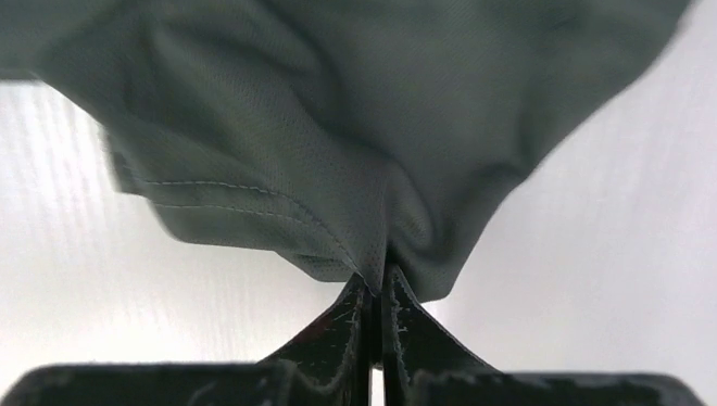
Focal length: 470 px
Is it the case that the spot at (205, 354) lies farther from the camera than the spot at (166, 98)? Yep
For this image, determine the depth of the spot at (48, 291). 7.2 inches or so.
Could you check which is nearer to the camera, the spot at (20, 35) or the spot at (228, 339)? The spot at (20, 35) is nearer.
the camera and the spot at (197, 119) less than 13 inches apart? Yep
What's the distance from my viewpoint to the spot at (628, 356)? Its depth is about 8.0 inches.
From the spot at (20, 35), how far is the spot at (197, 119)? About 2.1 inches, straight-line.
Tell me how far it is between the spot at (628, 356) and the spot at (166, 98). roughly 8.4 inches
